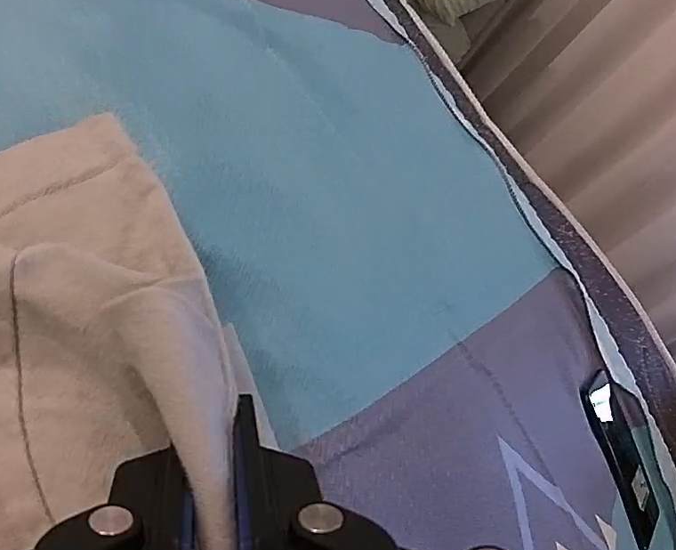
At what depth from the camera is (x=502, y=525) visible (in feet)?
0.704

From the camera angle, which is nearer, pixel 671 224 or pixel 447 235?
pixel 447 235

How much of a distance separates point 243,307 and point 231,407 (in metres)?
0.072

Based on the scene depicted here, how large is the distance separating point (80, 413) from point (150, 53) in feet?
0.576

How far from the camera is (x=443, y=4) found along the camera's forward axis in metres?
0.751

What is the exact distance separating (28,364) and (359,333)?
0.130 meters

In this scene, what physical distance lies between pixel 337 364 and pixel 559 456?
164 millimetres

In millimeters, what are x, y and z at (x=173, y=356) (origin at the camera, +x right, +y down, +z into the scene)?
(-34, 17, 109)

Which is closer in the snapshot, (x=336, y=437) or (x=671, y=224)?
(x=336, y=437)

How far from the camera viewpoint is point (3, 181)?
0.142 metres

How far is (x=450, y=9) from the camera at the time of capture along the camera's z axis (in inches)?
29.87

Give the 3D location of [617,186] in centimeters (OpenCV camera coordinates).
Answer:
(57.6, -17.2, 99.8)

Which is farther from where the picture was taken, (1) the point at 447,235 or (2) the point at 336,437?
(1) the point at 447,235

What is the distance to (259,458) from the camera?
9.8 centimetres

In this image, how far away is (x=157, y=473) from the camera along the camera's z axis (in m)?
0.093

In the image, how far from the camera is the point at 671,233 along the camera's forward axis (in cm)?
95.1

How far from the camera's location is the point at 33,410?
0.113 meters
